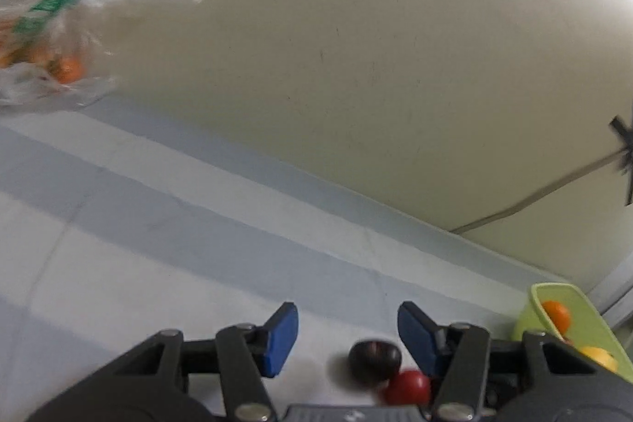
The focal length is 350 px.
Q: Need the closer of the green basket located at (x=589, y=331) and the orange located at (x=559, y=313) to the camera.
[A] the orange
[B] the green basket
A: [A] the orange
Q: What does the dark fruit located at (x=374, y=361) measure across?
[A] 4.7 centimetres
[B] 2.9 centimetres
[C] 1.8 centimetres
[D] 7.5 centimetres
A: [B] 2.9 centimetres
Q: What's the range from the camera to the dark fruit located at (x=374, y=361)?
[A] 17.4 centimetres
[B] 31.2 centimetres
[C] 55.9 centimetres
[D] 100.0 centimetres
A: [A] 17.4 centimetres
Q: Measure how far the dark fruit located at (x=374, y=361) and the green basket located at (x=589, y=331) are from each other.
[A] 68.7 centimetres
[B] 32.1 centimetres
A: [B] 32.1 centimetres
